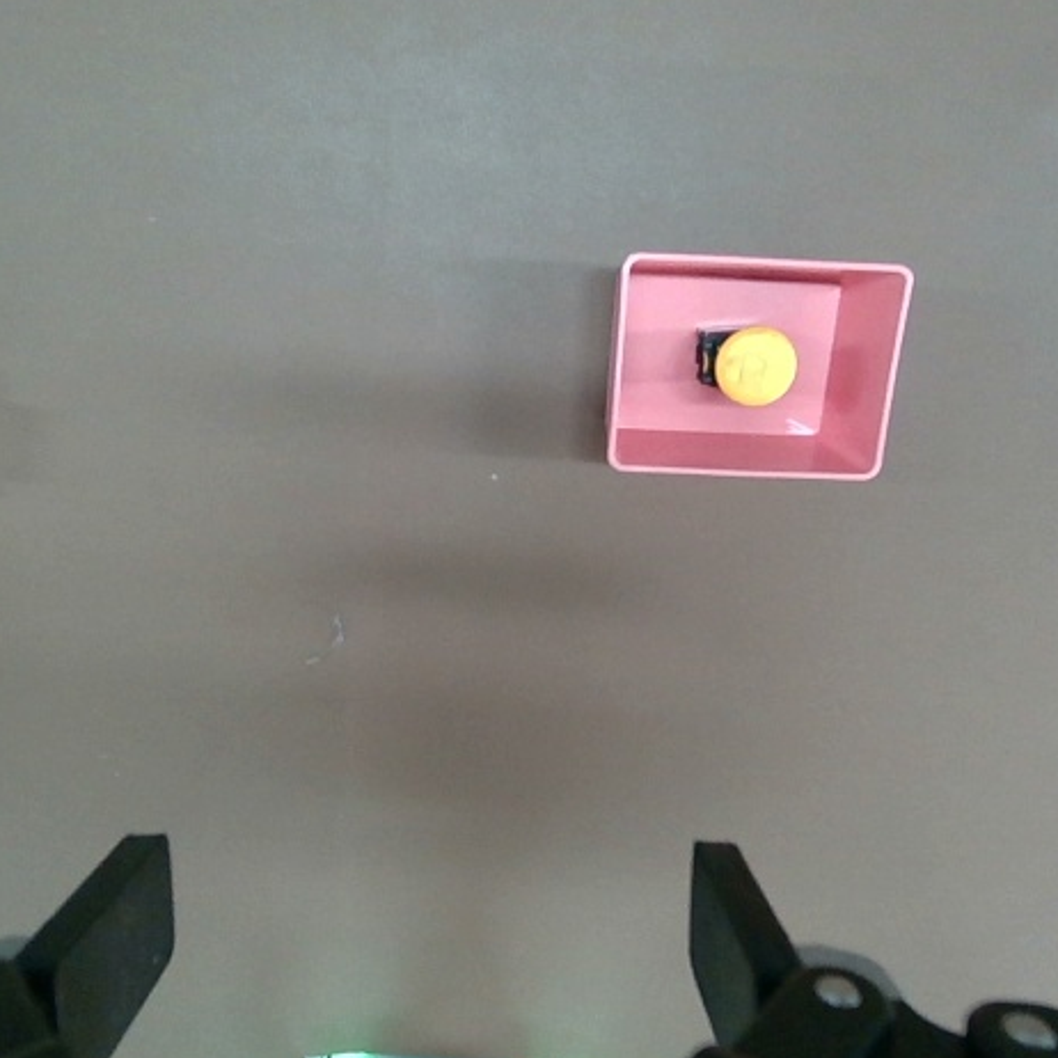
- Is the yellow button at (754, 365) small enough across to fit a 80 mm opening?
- Yes
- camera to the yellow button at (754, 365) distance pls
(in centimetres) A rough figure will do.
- About 43 cm.
